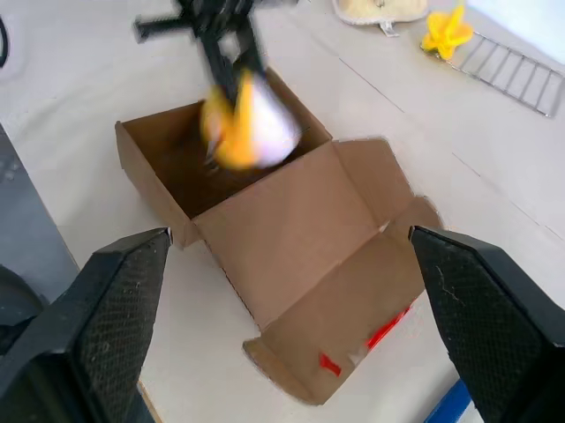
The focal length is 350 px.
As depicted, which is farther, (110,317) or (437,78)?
(437,78)

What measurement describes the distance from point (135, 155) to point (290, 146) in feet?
0.381

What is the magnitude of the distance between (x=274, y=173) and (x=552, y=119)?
44.6 cm

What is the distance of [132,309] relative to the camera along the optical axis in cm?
7.5

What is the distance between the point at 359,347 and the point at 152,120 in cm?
22.9

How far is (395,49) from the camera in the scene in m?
0.515

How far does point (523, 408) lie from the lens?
0.061 m

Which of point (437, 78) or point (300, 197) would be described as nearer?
point (300, 197)

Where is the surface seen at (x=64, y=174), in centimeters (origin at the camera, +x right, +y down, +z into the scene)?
(-19.0, -3.1, 30.7)

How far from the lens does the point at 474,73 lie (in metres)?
0.515

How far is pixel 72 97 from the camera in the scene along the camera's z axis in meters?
0.361

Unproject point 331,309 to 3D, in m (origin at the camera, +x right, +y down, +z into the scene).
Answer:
(0.040, 0.077, 0.268)

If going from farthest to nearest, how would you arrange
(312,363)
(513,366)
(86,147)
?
(86,147) > (312,363) > (513,366)

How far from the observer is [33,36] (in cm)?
40.5

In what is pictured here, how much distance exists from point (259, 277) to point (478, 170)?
0.300 m

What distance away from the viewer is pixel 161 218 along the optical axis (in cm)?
29.0

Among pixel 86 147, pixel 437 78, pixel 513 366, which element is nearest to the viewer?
pixel 513 366

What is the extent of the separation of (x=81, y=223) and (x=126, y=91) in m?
0.168

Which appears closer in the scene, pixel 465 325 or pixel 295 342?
pixel 465 325

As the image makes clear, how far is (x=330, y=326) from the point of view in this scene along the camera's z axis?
0.851ft

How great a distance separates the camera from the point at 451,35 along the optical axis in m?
0.491

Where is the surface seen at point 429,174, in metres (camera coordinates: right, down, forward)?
(0.165, -0.038, 0.382)

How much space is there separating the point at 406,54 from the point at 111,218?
0.464 m
